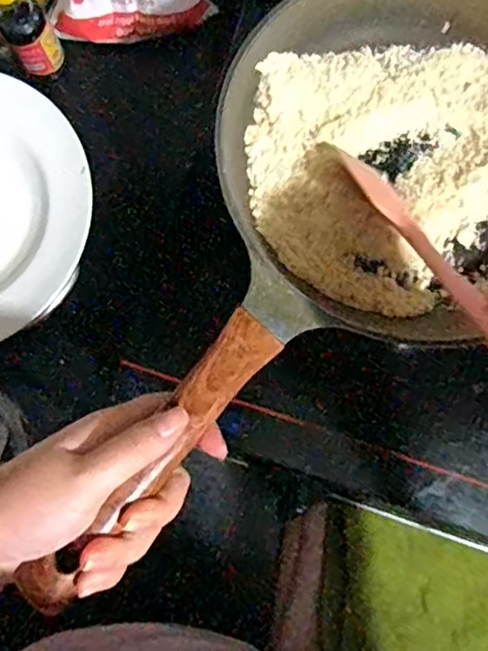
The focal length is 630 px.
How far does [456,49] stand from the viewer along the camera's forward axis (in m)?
0.44

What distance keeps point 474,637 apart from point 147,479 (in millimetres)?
317

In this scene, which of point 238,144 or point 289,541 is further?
point 289,541

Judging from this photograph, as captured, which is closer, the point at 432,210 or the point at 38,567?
the point at 38,567

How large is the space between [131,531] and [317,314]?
0.15 meters

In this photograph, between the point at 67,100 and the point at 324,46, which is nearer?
the point at 324,46

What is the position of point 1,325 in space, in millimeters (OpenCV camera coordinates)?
(-170, 0, 435)

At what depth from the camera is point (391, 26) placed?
1.429ft

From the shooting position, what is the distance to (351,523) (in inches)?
20.21

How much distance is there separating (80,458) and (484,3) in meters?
0.39

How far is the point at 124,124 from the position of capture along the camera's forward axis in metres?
0.63

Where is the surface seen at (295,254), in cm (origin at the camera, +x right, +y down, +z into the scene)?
(3.3, -4.7, 41.6)

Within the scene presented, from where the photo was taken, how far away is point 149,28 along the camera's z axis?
0.54 metres

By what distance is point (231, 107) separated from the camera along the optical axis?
39.1 centimetres

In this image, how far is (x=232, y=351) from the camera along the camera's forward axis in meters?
0.35

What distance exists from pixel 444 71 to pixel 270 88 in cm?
12.6

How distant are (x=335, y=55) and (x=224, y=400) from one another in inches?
10.24

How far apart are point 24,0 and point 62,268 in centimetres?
22.7

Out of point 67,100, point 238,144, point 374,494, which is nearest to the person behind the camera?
point 238,144

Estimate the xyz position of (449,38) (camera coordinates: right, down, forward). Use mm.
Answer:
(146, -205, 440)

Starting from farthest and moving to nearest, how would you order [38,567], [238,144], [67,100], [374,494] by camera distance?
[67,100]
[374,494]
[238,144]
[38,567]

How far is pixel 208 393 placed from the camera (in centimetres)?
33.7

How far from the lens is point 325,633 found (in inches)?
20.49
